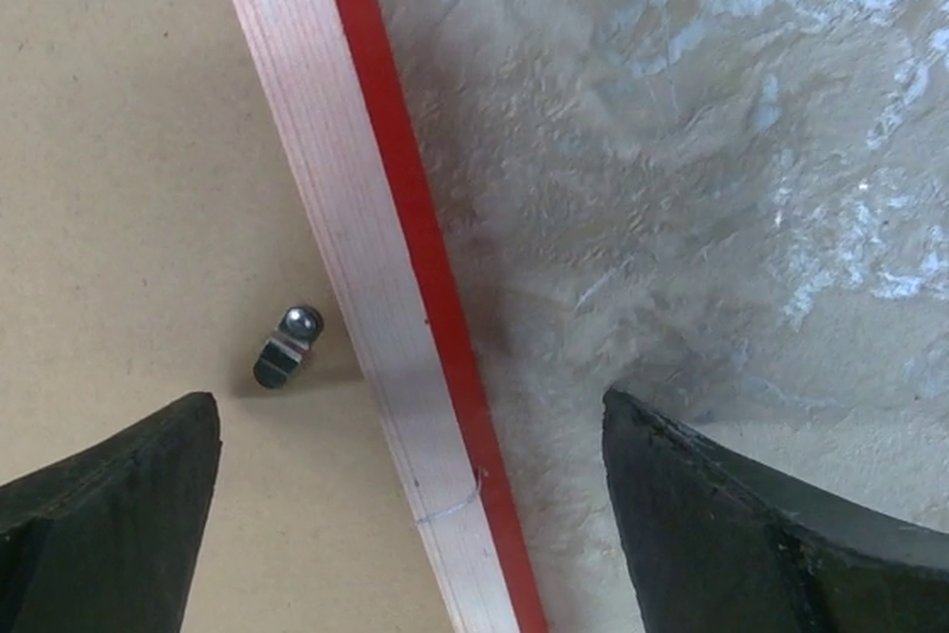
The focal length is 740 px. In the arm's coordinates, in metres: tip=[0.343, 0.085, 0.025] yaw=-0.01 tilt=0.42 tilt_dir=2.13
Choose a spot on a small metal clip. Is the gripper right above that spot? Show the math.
Small metal clip: pixel (297, 331)
Where the gripper would land: (423, 383)
Offset right in the image ≈ -0.027 m
Offset up in the image ≈ 0.011 m
Image right, in the arm's axes = (cos(yaw), sin(yaw)) = (cos(-0.01), sin(-0.01)) = (1.000, -0.010)
Image up, in the arm's axes = (-sin(yaw), cos(yaw)) = (0.010, 1.000)
Move = offset right × image right + offset up × image up = -0.027 × (1.000, -0.010) + 0.011 × (0.010, 1.000) = (-0.027, 0.011) m
Target = tip + move = (0.343, 0.085) + (-0.027, 0.011) = (0.316, 0.096) m
Length of the move = √((-0.027)² + 0.011²) = 0.029 m
Lined up (within 0.02 m)? 0.029 ≥ 0.02, so no
